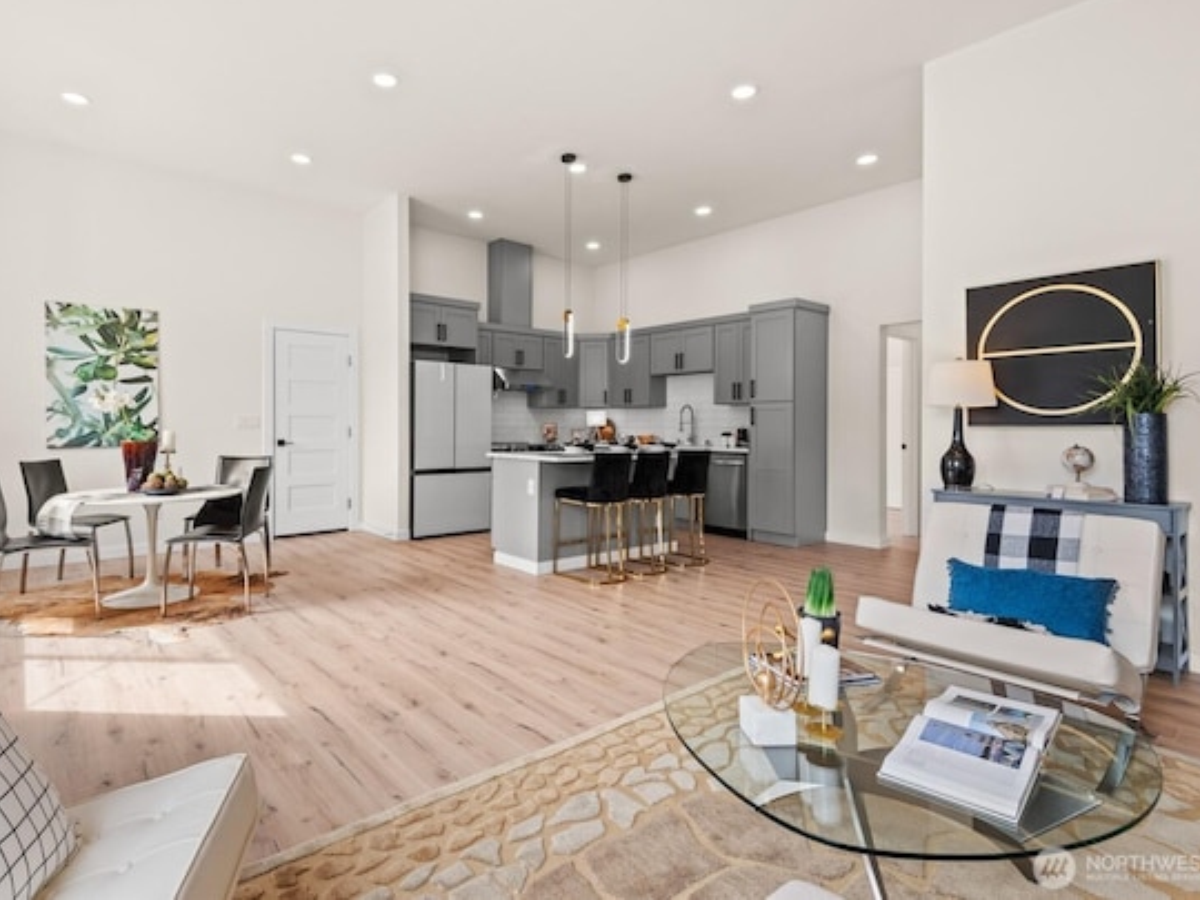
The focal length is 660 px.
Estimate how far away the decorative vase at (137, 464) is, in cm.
419.9
